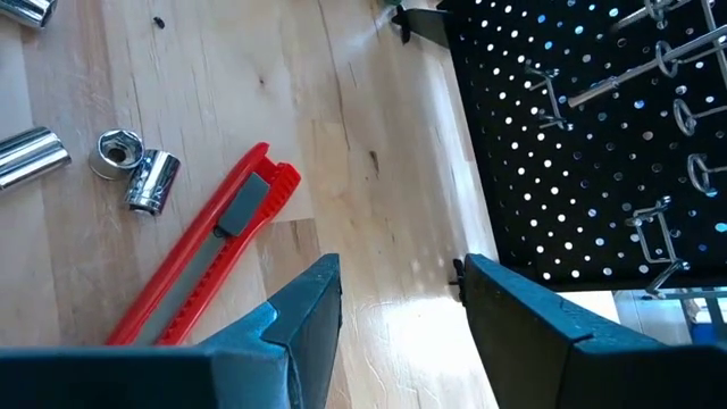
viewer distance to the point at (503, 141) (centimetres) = 35.3
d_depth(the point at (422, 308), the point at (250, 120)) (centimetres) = 8.0
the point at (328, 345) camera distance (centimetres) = 8.5
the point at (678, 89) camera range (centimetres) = 24.9
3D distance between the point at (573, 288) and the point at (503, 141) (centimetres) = 14.6
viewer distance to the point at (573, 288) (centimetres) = 31.9
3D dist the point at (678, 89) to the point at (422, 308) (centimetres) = 24.0
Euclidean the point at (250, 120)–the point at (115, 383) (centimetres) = 20.0
